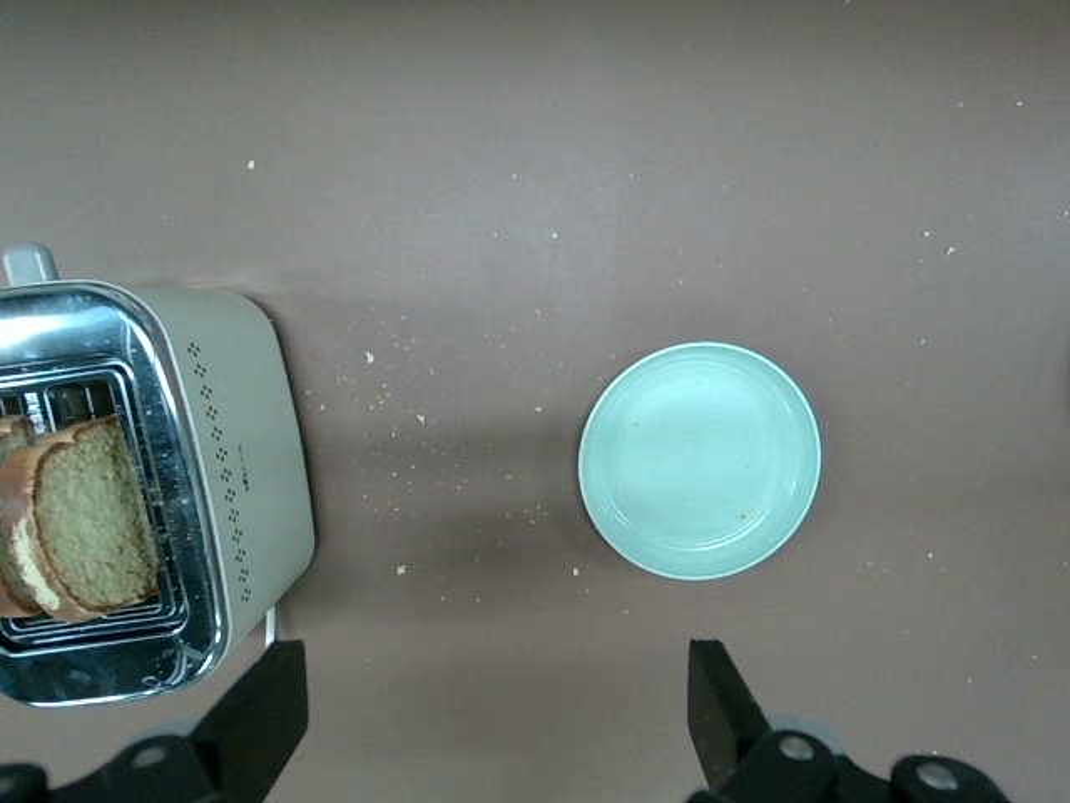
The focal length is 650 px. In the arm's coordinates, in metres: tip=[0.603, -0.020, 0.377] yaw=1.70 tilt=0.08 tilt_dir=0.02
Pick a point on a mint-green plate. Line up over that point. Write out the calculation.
Mint-green plate: at (699, 447)
Where the gripper would land: (532, 405)
Error right in the image: about 0.139 m
Error up in the image: about -0.038 m
Image right, in the arm's axes = (cos(yaw), sin(yaw)) = (cos(1.70), sin(1.70)) = (-0.129, 0.992)
Image up, in the arm's axes = (-sin(yaw), cos(yaw)) = (-0.992, -0.129)
Move = error right * image right + error up * image up = 0.139 * (-0.129, 0.992) + (-0.038) * (-0.992, -0.129) = (0.020, 0.143) m
New position = tip + move = (0.603, -0.020) + (0.020, 0.143) = (0.623, 0.123) m
Length of the move = sqrt(0.020^2 + 0.143^2) = 0.144 m
Lined up before the move (within 0.02 m)? 0.144 >= 0.02, so no
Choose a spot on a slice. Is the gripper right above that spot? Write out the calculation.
Slice: at (76, 527)
Where the gripper would land: (532, 405)
Error right in the image: about -0.239 m
Error up in the image: about -0.025 m
Image right, in the arm's axes = (cos(yaw), sin(yaw)) = (cos(1.70), sin(1.70)) = (-0.129, 0.992)
Image up, in the arm's axes = (-sin(yaw), cos(yaw)) = (-0.992, -0.129)
Move = error right * image right + error up * image up = -0.239 * (-0.129, 0.992) + (-0.025) * (-0.992, -0.129) = (0.056, -0.234) m
New position = tip + move = (0.603, -0.020) + (0.056, -0.234) = (0.659, -0.254) m
Length of the move = sqrt(0.056^2 + (-0.234)^2) = 0.241 m
Lined up (within 0.02 m)? 0.241 >= 0.02, so no
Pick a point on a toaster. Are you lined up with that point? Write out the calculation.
Toaster: at (176, 360)
Where the gripper would land: (532, 405)
Error right in the image: about -0.198 m
Error up in the image: about 0.059 m
Image right, in the arm's axes = (cos(yaw), sin(yaw)) = (cos(1.70), sin(1.70)) = (-0.129, 0.992)
Image up, in the arm's axes = (-sin(yaw), cos(yaw)) = (-0.992, -0.129)
Move = error right * image right + error up * image up = -0.198 * (-0.129, 0.992) + 0.059 * (-0.992, -0.129) = (-0.033, -0.204) m
New position = tip + move = (0.603, -0.020) + (-0.033, -0.204) = (0.570, -0.224) m
Length of the move = sqrt((-0.033)^2 + (-0.204)^2) = 0.207 m
Lined up (within 0.02 m)? 0.207 >= 0.02, so no
